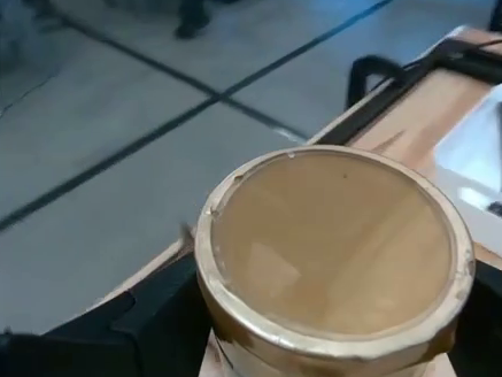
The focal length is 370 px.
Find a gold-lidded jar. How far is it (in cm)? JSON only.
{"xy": [337, 261], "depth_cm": 9.7}
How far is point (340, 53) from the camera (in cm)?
262.4
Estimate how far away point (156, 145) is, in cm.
200.0
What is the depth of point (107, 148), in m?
2.01
